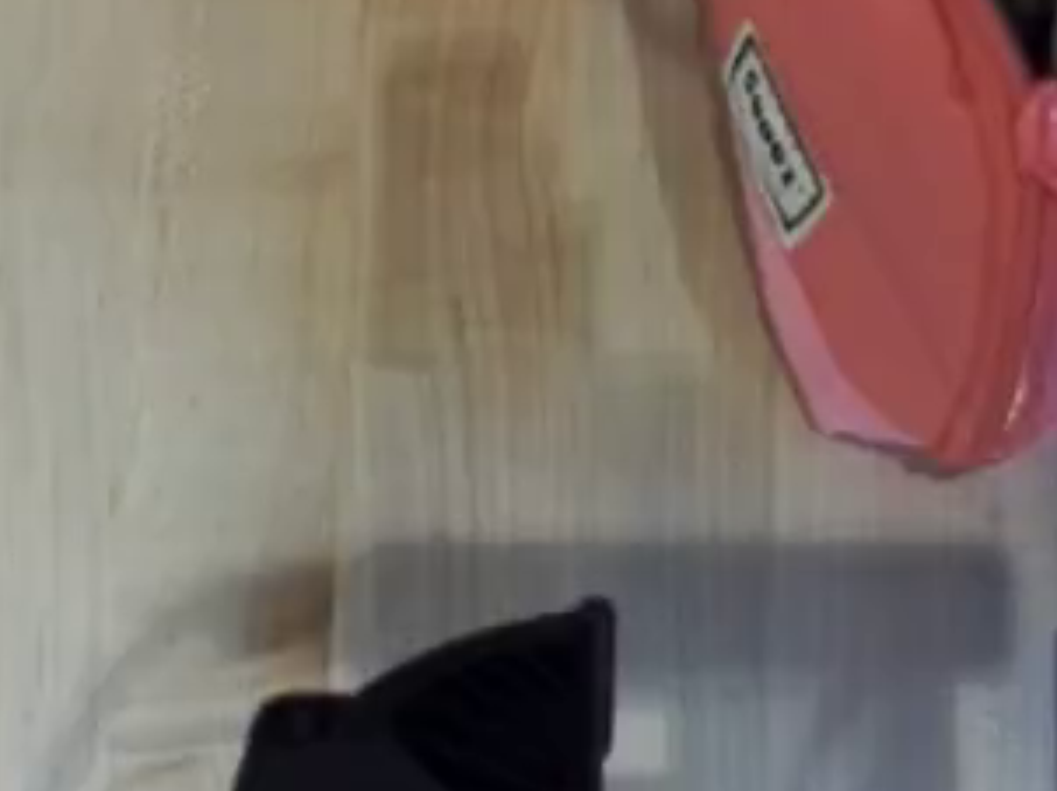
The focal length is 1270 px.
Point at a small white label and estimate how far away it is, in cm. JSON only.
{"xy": [789, 176], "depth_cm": 23.8}
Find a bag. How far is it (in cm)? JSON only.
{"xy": [967, 187], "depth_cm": 19.5}
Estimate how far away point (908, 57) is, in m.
0.20
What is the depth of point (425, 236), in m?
0.27
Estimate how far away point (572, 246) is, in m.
0.27
